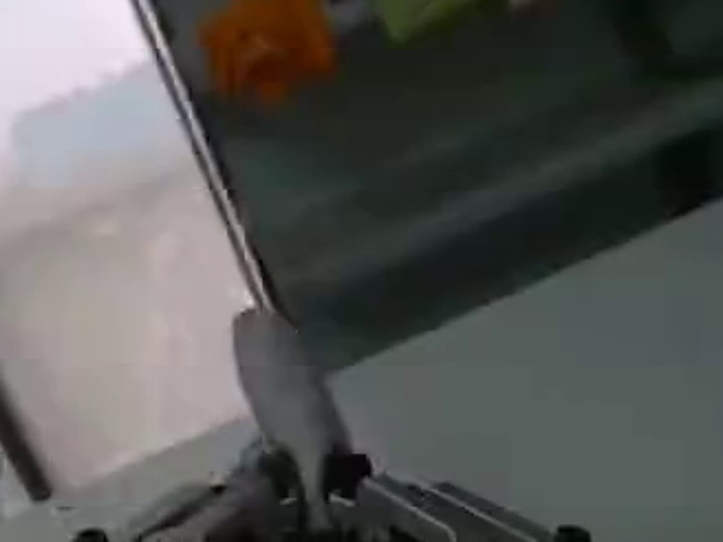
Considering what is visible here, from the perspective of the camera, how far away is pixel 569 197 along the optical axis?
1.636 metres

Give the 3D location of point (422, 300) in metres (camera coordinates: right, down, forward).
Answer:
(0.124, 0.065, 1.601)

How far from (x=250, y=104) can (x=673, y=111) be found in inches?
29.94

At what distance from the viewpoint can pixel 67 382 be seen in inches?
67.00

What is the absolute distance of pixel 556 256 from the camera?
166.2 centimetres

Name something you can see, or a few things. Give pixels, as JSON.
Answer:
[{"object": "grey strip", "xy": [285, 384]}]

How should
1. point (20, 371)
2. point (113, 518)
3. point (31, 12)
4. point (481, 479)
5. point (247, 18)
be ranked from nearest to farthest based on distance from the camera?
point (481, 479)
point (113, 518)
point (247, 18)
point (31, 12)
point (20, 371)

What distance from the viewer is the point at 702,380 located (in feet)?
1.507

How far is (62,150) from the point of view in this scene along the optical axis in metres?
1.583

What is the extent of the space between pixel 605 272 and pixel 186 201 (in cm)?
119.5

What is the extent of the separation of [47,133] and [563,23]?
114.1 cm

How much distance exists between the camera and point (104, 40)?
154.8 cm

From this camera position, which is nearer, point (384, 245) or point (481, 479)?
point (481, 479)

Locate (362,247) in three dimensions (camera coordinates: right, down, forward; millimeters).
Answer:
(-3, -37, 1204)

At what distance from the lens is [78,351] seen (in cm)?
169.2

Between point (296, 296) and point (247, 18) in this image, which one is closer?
point (247, 18)

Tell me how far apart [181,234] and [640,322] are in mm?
1297

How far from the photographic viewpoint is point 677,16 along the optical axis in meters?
1.508
